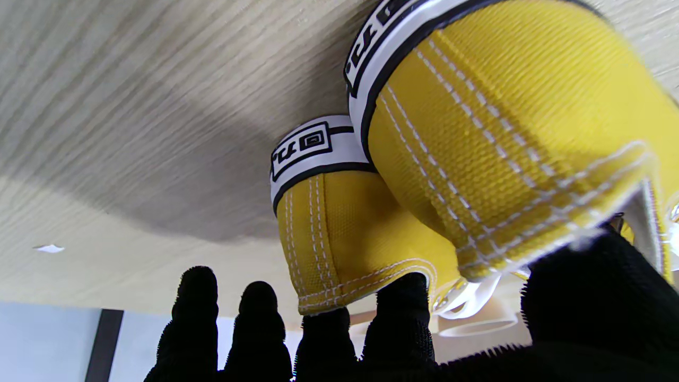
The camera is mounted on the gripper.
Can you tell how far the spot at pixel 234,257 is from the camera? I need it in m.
It's 0.264 meters away.
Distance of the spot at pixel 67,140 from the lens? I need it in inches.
Looks like 4.8 inches.
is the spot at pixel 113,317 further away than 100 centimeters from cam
no
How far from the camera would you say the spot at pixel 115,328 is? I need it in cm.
67.6 centimeters.
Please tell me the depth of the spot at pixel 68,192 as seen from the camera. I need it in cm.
Maybe 15.3 centimeters.
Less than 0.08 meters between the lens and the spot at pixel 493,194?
yes
